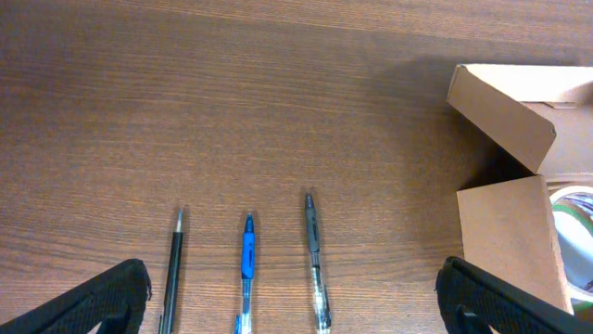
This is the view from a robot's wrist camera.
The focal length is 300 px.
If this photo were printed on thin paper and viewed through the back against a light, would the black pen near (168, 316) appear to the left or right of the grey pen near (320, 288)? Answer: right
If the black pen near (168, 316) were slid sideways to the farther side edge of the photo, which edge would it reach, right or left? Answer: right
